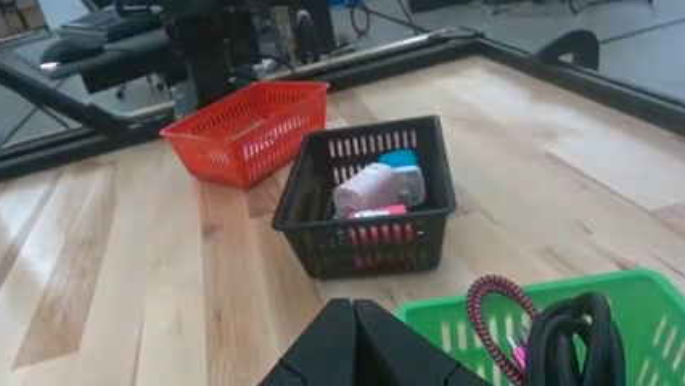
The range from the camera to the point at x=655, y=47 is 314.7 centimeters.
The camera depth at the point at x=74, y=201 is 55.1 centimeters.
From the camera's viewpoint, the closer of the point at x=430, y=21 and the point at x=68, y=266 is the point at x=68, y=266.
Weighing the point at x=563, y=18 against the point at x=221, y=82 for camera distance, the nearer is the point at x=221, y=82.
The estimated depth of the point at x=491, y=193 from the camera is 42.2 centimeters.
The distance from the point at x=74, y=201 to the point at x=655, y=47 is 341.4 centimeters.
